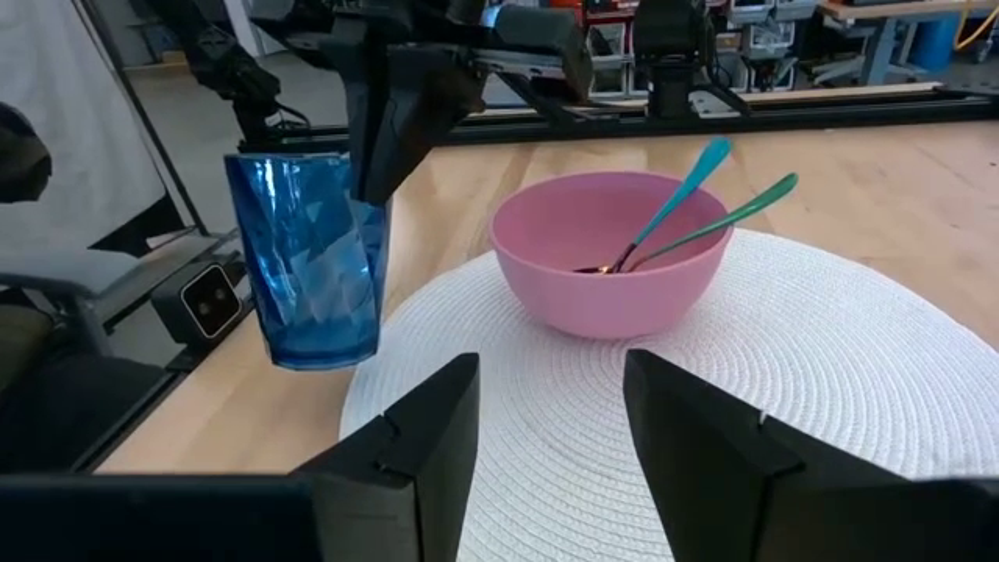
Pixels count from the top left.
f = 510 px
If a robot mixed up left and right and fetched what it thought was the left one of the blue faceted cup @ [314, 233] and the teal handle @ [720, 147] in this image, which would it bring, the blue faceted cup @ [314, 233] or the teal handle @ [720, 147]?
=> The teal handle
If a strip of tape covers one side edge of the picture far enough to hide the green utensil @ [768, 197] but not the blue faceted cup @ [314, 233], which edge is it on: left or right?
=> Right
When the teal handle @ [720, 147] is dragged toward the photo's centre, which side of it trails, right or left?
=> Right
